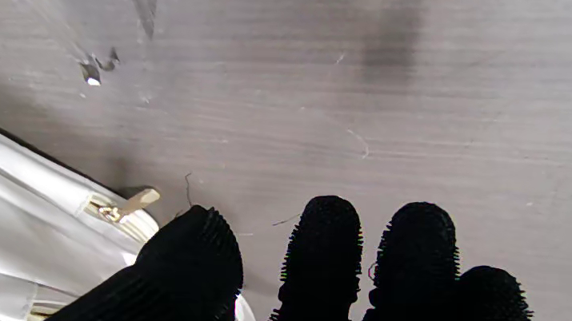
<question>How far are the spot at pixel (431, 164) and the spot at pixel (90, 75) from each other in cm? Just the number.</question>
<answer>14.8</answer>
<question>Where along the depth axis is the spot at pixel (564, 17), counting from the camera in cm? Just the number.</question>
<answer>13.4</answer>
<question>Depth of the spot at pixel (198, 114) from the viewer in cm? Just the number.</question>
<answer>19.3</answer>
